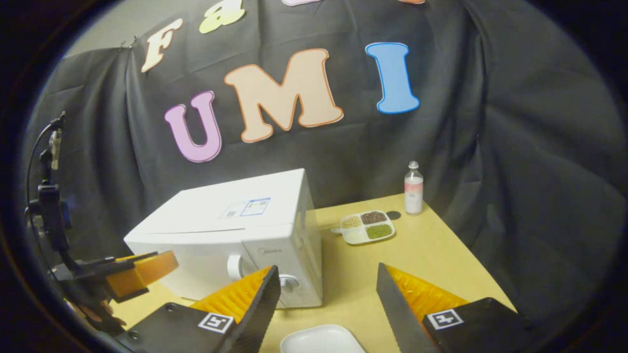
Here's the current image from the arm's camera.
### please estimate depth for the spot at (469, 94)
Depth: 0.534 meters.

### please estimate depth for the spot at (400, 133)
Depth: 0.639 meters.

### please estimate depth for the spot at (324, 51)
Depth: 0.543 meters.

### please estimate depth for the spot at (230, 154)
Depth: 0.708 meters.

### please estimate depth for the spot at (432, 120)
Depth: 0.595 meters.

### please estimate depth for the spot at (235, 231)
Depth: 0.284 meters.

